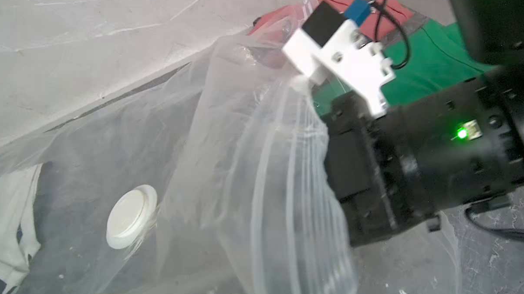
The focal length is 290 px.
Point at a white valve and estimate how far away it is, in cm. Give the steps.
Pixel: (131, 215)
Edges: (115, 203), (147, 230)
Size in pixels = √((147 − 115)² + (230 − 203)²) = 42 px
Actual size ≈ 4.9 cm
Distance from the camera = focal length × actual size / size in pixels = 290 × 4.9 / 42 = 33.8 cm
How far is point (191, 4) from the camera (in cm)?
50.4
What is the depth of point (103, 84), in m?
0.481
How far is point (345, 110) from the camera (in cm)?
15.6
